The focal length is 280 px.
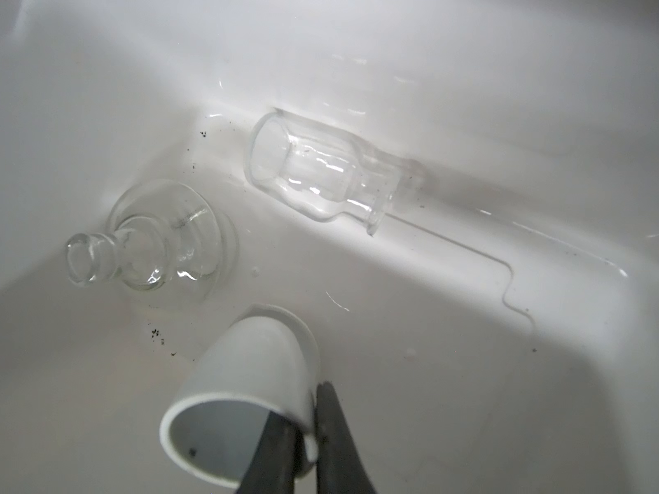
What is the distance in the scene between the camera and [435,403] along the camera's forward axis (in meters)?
0.173

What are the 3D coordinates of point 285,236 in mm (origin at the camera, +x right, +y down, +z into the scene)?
(-31, -7, 184)

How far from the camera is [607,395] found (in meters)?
0.157

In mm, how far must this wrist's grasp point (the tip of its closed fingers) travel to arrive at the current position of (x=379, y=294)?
91

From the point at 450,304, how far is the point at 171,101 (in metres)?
0.203

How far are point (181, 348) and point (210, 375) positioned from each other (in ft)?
0.546

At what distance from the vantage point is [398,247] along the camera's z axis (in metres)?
0.170

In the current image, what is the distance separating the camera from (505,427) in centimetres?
16.7

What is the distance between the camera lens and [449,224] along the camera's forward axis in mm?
163

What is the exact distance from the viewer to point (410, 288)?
0.171m

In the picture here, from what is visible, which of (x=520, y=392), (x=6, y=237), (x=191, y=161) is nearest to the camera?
(x=6, y=237)

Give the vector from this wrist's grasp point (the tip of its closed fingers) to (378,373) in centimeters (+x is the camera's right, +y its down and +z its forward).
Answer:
(3.9, 2.6, 8.3)

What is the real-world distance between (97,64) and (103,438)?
191 mm

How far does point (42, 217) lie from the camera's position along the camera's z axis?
12.7cm

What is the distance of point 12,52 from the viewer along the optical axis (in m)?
0.097

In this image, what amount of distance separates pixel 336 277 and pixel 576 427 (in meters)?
0.146

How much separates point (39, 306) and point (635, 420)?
1.048ft

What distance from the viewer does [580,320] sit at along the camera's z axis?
0.155 metres

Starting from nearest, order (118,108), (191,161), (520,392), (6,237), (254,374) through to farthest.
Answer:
(254,374) → (6,237) → (118,108) → (520,392) → (191,161)

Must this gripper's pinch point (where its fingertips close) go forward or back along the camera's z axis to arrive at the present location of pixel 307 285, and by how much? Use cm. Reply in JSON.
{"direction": "forward", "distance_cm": 8.8}

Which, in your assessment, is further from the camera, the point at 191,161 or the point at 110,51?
the point at 191,161

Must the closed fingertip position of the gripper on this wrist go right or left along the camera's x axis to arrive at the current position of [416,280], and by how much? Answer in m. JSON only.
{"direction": "right", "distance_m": 0.060}

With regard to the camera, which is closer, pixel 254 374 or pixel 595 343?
pixel 254 374

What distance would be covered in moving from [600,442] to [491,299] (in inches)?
3.36

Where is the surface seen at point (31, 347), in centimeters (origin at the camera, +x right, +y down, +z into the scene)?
(-17.0, 5.4, 14.5)

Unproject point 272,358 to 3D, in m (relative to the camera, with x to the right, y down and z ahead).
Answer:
(-0.018, 0.032, 0.083)
